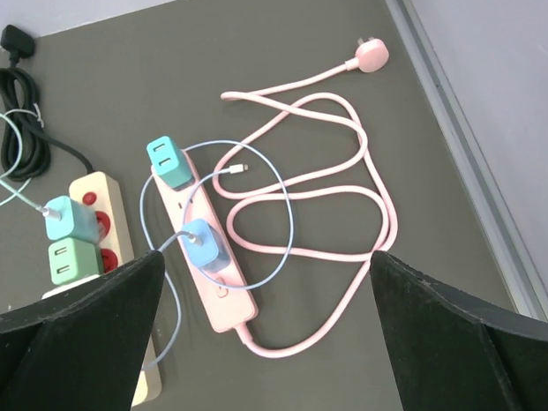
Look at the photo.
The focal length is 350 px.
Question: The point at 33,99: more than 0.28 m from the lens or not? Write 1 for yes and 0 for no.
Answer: 1

